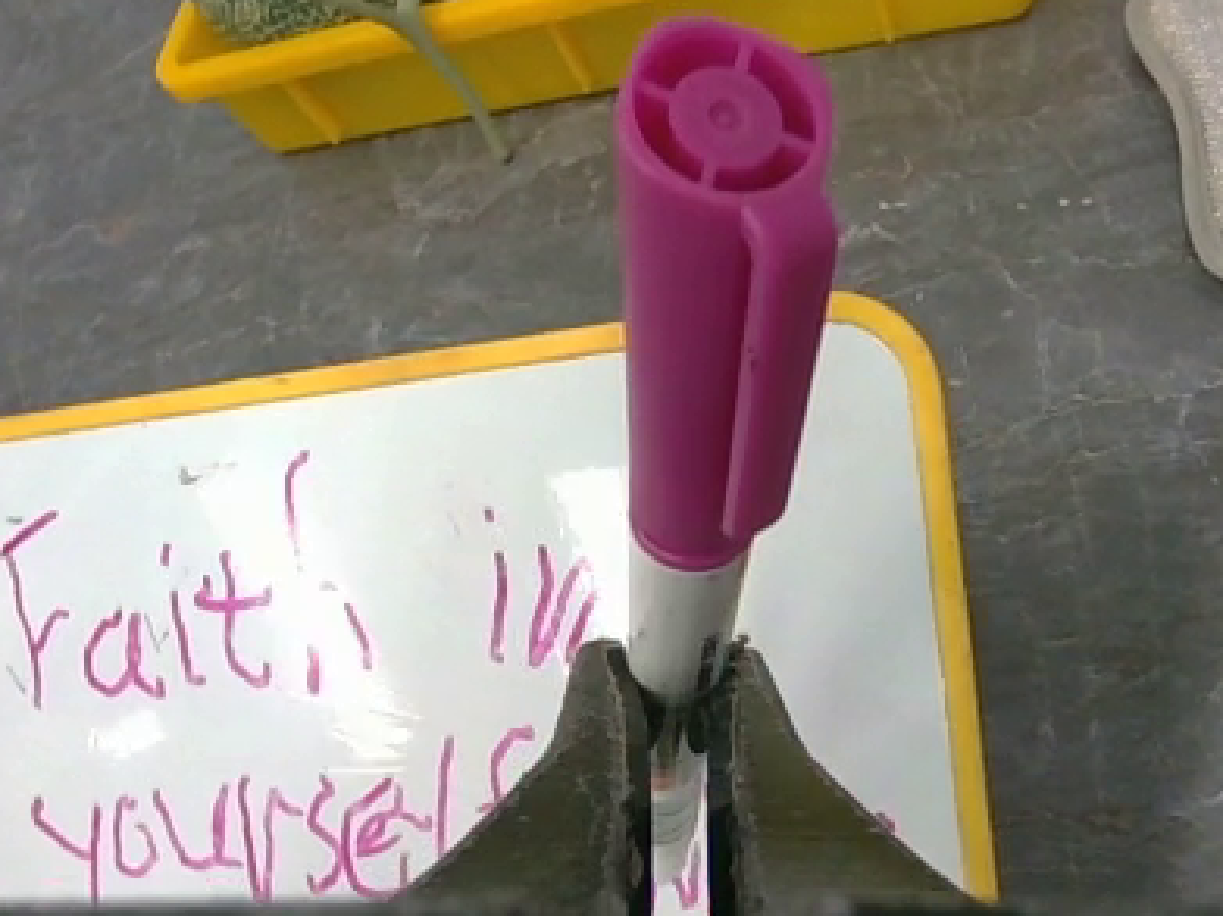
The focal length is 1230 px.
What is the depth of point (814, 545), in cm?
23.2
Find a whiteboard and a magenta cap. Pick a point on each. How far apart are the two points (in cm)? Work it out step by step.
Whiteboard: pixel (239, 639), depth: about 27.7 cm
Magenta cap: pixel (724, 114), depth: about 6.6 cm
Offset in the image plane: about 11.6 cm
Depth offset = 27.7 - 6.6 = 21.1 cm
Distance = sqrt(offset in the image plane^2 + depth offset^2) = sqrt(11.6^2 + 21.1^2) = 24.1 cm
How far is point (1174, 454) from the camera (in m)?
0.345
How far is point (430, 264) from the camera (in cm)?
49.2
